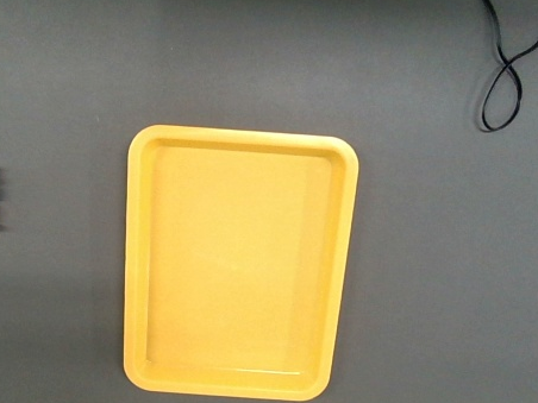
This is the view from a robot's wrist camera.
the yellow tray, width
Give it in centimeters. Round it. Roughly 26 cm
